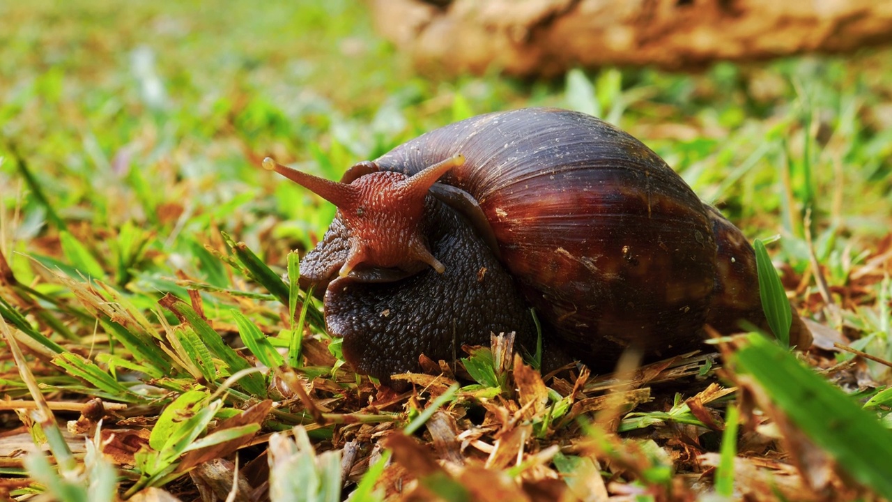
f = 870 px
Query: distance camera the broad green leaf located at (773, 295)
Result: Around 15.7 centimeters
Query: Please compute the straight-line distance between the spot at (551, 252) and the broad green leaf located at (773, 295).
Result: Around 4.1 centimeters
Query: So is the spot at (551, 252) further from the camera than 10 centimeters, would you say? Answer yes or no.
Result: Yes
